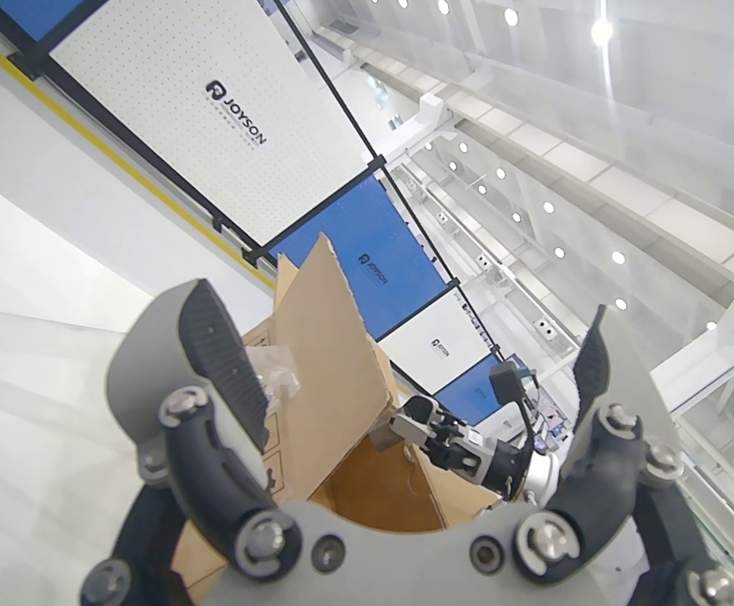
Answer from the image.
Operator: quick check: the point at (123, 377) or the point at (381, 208) closer to cam?
Robot: The point at (123, 377)
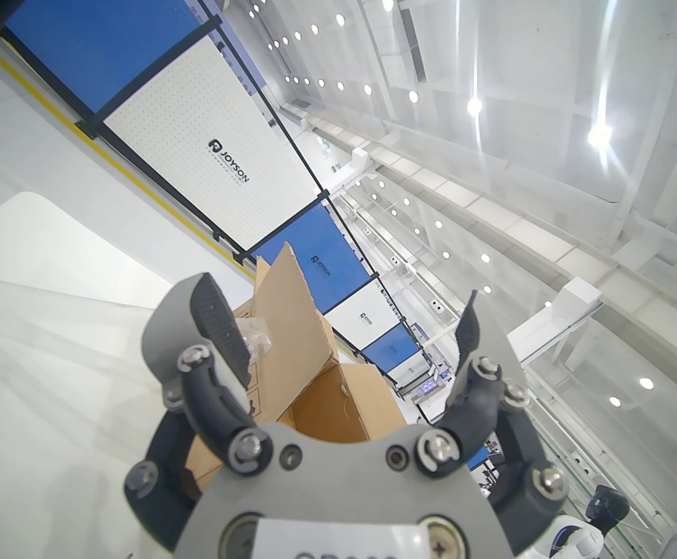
Operator: quick check: the point at (227, 338) or the point at (451, 78) closer to cam?
Robot: The point at (227, 338)
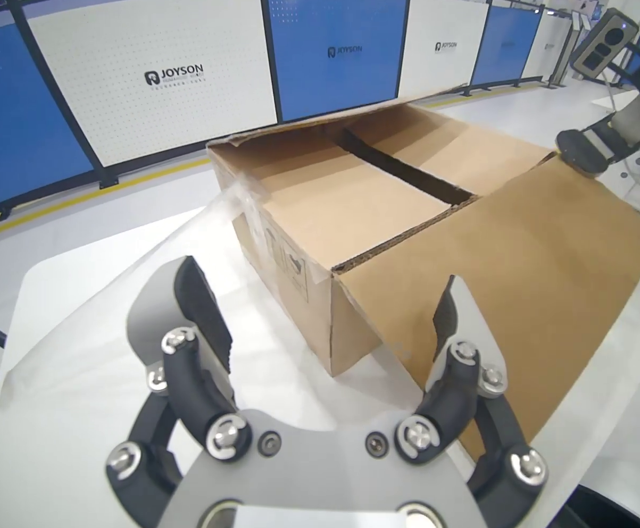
Operator: quick check: the point at (390, 98) or the point at (352, 264) closer to cam?
Robot: The point at (352, 264)
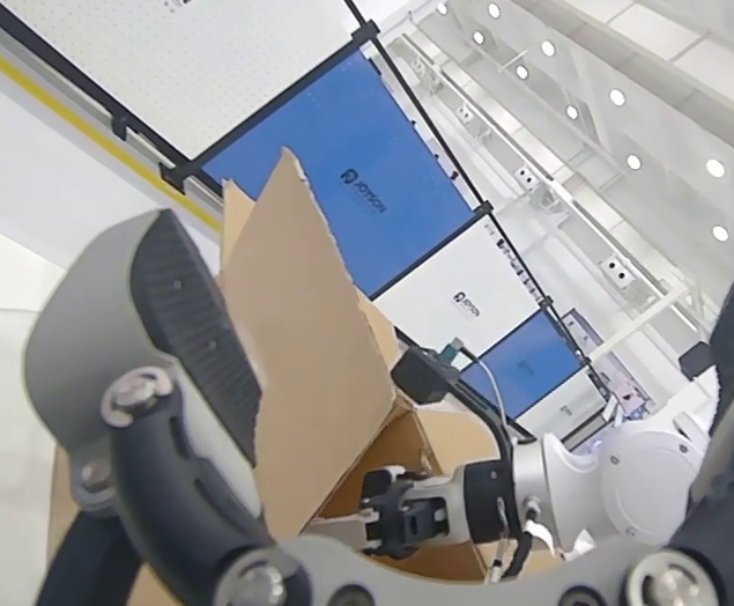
Operator: quick check: the point at (511, 155) or the point at (672, 145) closer to cam?
Robot: The point at (672, 145)
